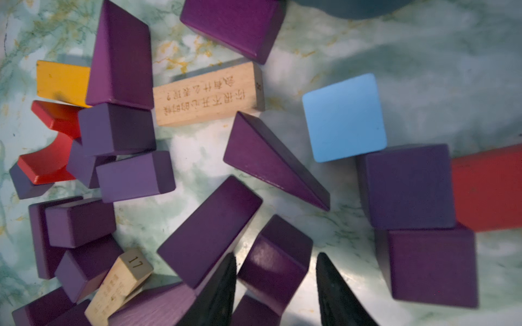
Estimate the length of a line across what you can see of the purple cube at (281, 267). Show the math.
Real size ≈ 2.9 cm
Opposite edges: (250, 248), (302, 280)
Size in pixels = √((302 − 250)² + (280 − 248)²) = 61 px
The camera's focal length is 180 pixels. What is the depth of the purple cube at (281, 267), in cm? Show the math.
Distance from the camera = focal length × real size ÷ size in pixels = 180 × 2.9 ÷ 61 = 8.6 cm
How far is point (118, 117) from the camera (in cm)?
12.1
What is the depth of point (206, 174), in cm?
13.4
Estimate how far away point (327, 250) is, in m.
0.11
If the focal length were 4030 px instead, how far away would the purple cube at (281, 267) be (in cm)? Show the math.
Distance from the camera = focal length × real size ÷ size in pixels = 4030 × 2.9 ÷ 61 = 191.6 cm
